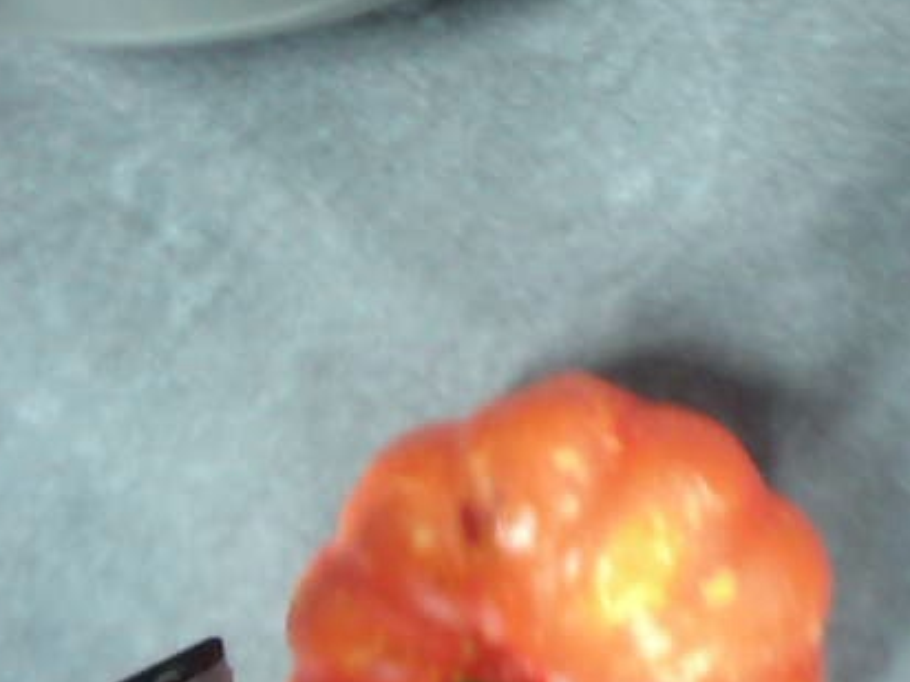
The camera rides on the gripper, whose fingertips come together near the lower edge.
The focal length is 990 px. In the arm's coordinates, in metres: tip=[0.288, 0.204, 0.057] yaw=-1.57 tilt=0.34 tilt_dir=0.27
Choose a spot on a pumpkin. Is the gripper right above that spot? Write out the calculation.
Pumpkin: pixel (562, 654)
Spot straight below the gripper: (582, 665)
Gap right in the picture ≈ -0.003 m
Gap up in the picture ≈ 0.002 m
Picture right, in the arm's axes = (cos(yaw), sin(yaw)) = (cos(-1.57), sin(-1.57)) = (0.001, -1.000)
Picture up, in the arm's axes = (-sin(yaw), cos(yaw)) = (1.000, 0.001)
Move = gap right × picture right + gap up × picture up = -0.003 × (0.001, -1.000) + 0.002 × (1.000, 0.001) = (0.002, 0.003) m
Target = tip + move = (0.288, 0.204) + (0.002, 0.003) = (0.290, 0.207) m
Length of the move = √(0.002² + 0.003²) = 0.004 m
Lined up (within 0.02 m)? 0.004 < 0.02, so yes
